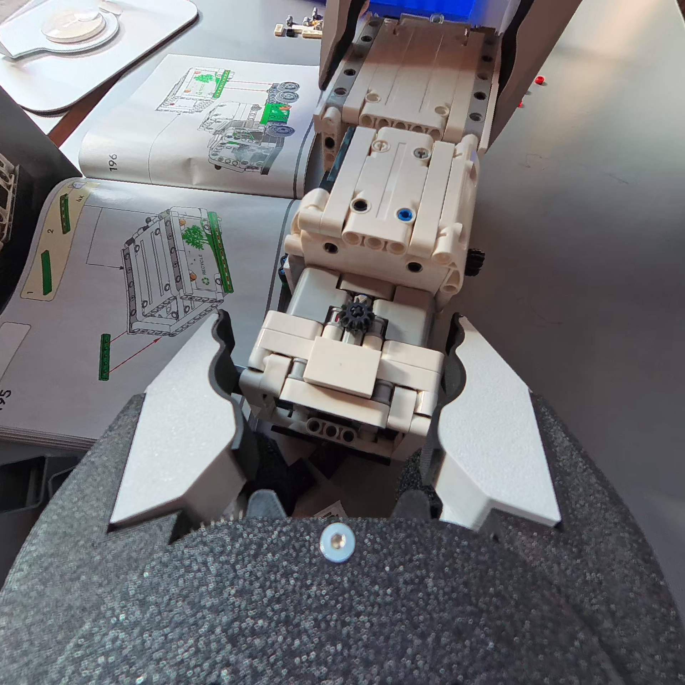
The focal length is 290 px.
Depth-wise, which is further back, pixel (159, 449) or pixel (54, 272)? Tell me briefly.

Looks like pixel (54, 272).

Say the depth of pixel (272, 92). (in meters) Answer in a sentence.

It's about 0.275 metres away.

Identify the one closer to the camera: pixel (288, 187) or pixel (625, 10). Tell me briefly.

Looks like pixel (288, 187).

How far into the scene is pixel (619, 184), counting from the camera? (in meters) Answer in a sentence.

The camera is 0.242 metres from pixel (619, 184).

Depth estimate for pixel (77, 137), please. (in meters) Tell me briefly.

0.257 metres, roughly.

